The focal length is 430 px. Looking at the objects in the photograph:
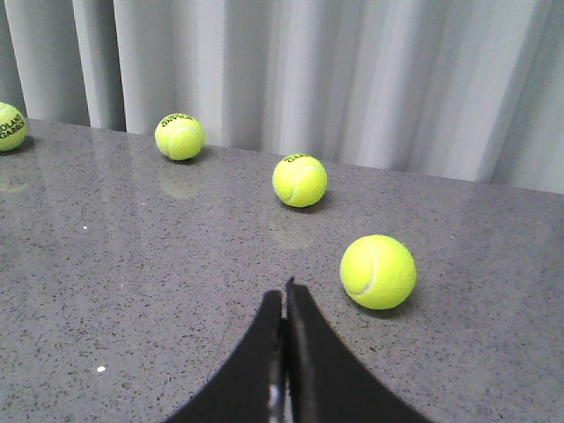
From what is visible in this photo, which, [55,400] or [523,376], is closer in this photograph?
[55,400]

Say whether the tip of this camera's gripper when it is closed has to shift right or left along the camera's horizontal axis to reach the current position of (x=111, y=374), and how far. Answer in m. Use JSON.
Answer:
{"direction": "left", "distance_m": 0.127}

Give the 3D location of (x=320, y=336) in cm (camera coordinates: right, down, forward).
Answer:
(0.8, 2.7, 8.7)

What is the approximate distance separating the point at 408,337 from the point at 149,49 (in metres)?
0.544

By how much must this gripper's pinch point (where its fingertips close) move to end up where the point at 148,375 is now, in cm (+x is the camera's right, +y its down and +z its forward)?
(-10.0, 9.8, 20.9)

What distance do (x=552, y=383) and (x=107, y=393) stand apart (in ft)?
1.117

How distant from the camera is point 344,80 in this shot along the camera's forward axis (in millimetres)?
637

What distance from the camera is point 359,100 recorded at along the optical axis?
0.645 meters

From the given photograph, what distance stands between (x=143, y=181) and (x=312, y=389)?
0.543m

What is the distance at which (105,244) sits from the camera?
456 mm

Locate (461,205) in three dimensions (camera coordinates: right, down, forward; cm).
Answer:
(24.5, 0.6, 58.6)

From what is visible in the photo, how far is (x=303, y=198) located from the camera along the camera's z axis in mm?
522

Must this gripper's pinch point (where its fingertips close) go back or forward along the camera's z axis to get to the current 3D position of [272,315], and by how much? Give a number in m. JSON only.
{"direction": "back", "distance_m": 0.020}

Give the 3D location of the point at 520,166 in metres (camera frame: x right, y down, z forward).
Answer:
(0.361, -0.053, 0.655)

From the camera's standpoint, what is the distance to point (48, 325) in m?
0.359

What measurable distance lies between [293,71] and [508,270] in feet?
1.240

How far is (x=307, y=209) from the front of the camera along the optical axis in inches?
21.58

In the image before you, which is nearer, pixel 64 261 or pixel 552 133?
pixel 64 261

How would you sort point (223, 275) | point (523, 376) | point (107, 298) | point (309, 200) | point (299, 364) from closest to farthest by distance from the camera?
1. point (299, 364)
2. point (523, 376)
3. point (107, 298)
4. point (223, 275)
5. point (309, 200)

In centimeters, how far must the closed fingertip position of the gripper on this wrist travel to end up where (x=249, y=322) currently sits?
27.3

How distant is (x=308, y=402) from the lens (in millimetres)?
68

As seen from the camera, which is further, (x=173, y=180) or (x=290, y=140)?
(x=290, y=140)

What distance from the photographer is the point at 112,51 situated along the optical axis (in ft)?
2.245

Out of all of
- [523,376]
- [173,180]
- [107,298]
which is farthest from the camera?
[173,180]

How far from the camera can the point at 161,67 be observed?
681mm

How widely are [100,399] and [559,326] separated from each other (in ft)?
1.297

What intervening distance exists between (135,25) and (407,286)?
528 millimetres
